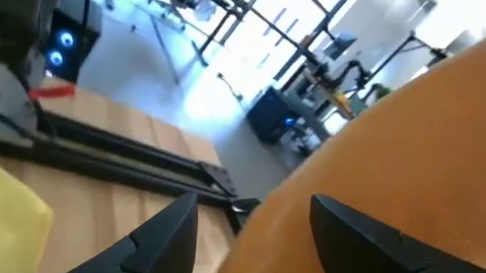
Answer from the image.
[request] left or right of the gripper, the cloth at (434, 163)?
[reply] right
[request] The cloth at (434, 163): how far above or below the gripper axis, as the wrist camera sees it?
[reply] up: 15 mm
